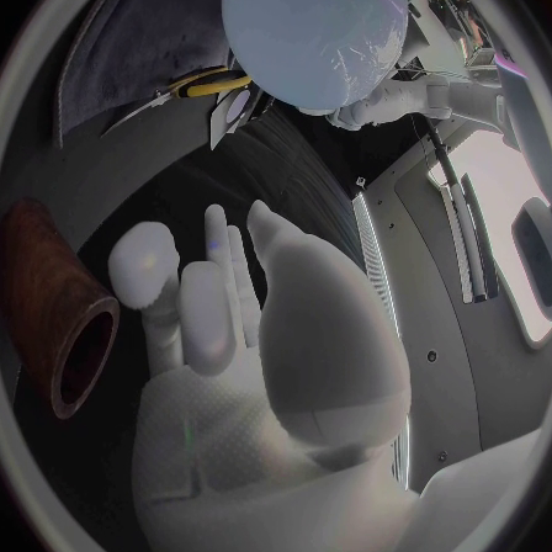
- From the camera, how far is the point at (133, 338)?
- Approximately 13.7in.
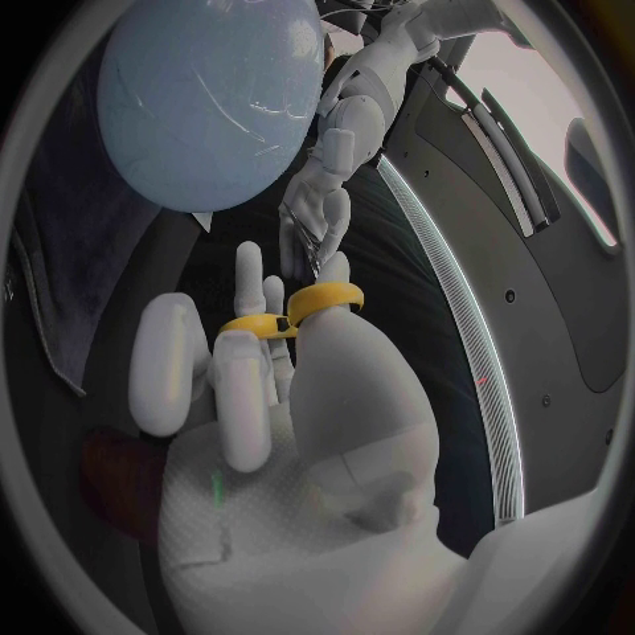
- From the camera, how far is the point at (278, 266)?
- Approximately 30.6in.
